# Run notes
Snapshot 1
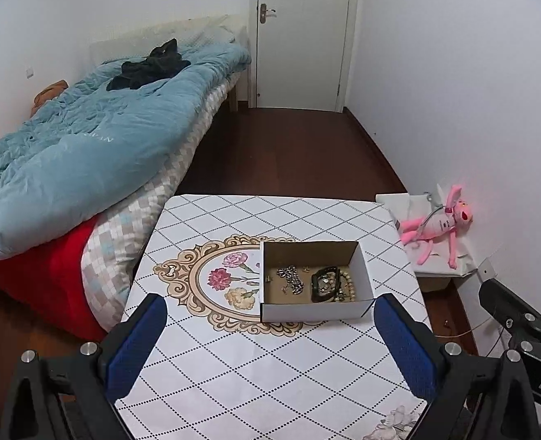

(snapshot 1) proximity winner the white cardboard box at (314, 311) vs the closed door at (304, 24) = The white cardboard box
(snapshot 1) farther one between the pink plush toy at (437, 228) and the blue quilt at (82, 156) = The pink plush toy
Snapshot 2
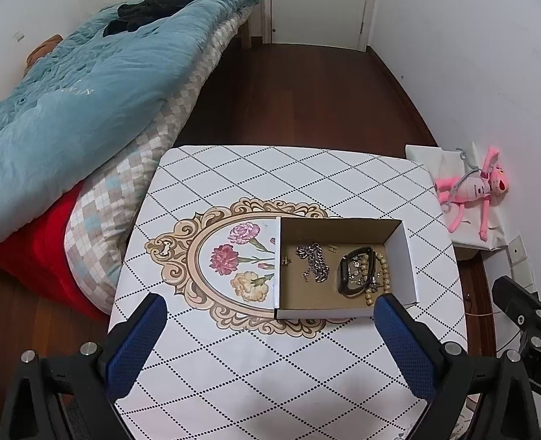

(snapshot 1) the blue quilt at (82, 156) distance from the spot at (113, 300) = 0.324 m
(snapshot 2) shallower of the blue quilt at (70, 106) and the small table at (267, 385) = The small table
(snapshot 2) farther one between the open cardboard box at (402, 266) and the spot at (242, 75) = The spot at (242, 75)
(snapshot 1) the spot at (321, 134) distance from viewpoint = 1.922 m
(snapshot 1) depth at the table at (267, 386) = 0.314 m
